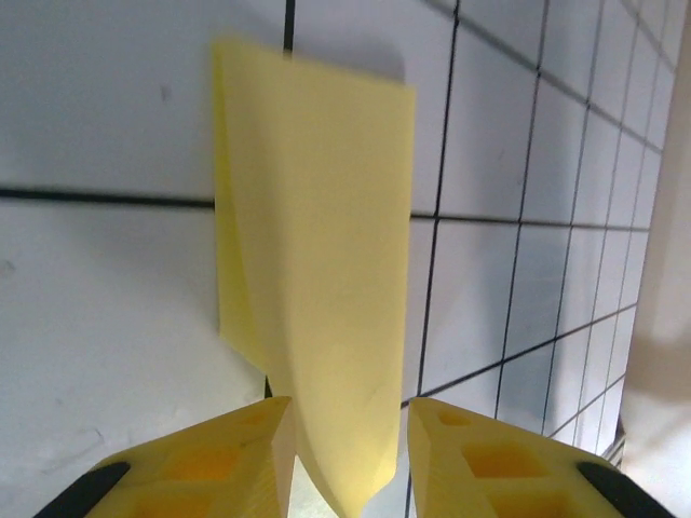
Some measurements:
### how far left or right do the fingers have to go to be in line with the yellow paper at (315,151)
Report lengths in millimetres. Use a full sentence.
The lateral offset of the yellow paper at (315,151) from the gripper fingertips is 13 millimetres to the left.

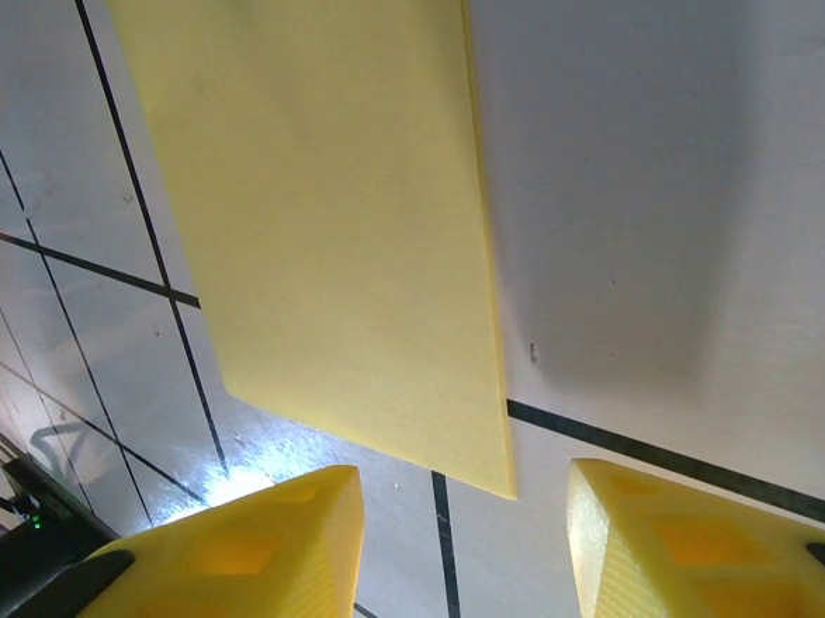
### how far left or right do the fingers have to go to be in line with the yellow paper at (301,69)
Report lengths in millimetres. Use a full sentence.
The lateral offset of the yellow paper at (301,69) from the gripper fingertips is 30 millimetres to the left.

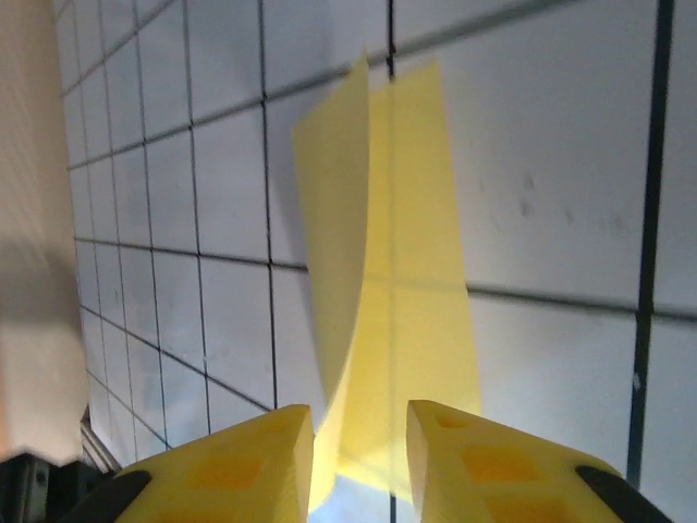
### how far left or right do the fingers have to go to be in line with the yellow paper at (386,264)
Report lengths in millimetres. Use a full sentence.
The lateral offset of the yellow paper at (386,264) from the gripper fingertips is 15 millimetres to the right.

